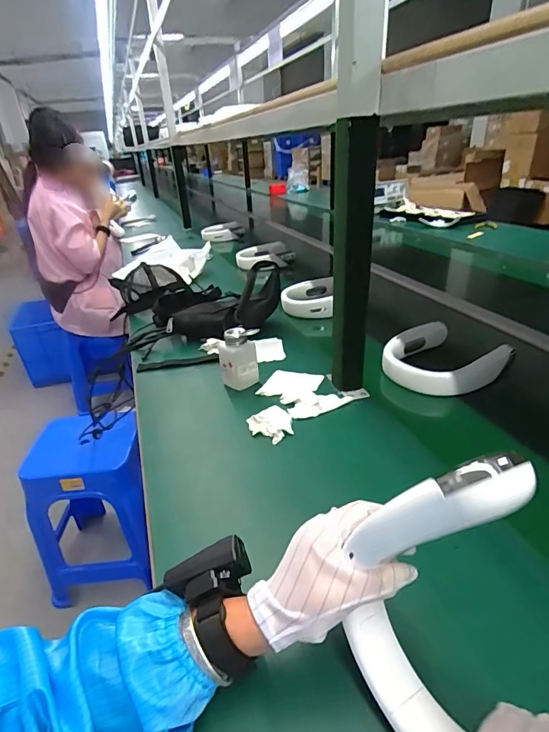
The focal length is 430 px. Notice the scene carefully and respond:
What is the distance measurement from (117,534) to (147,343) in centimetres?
84.0

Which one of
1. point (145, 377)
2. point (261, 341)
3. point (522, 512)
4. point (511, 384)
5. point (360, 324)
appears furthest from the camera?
point (511, 384)

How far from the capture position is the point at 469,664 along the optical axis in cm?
34.2

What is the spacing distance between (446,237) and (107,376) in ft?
6.190

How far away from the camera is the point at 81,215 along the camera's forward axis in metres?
1.828

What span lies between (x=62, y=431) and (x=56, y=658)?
98.6 cm

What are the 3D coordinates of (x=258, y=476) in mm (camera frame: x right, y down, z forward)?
(-23, 160, 596)

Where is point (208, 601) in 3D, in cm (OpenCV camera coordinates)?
(-5.2, 18.6, 31.5)

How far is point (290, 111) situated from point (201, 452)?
696mm

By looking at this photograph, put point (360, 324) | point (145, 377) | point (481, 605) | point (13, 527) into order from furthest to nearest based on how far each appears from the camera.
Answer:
point (13, 527) > point (145, 377) > point (360, 324) > point (481, 605)

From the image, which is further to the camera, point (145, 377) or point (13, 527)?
point (13, 527)

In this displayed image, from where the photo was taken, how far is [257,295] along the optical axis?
998 mm

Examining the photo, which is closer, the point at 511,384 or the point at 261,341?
the point at 261,341

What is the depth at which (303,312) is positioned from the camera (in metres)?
1.128

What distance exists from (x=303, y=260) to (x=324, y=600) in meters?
1.487

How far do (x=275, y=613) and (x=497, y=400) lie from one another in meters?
1.340

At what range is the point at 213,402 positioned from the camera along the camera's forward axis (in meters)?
0.728

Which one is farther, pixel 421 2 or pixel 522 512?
pixel 421 2

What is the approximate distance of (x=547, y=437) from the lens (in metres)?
1.377

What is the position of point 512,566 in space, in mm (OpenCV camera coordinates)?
(243, 206, 424)

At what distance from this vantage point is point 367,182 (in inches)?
25.00

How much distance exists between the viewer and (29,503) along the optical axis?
3.579ft

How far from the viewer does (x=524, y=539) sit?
17.43 inches
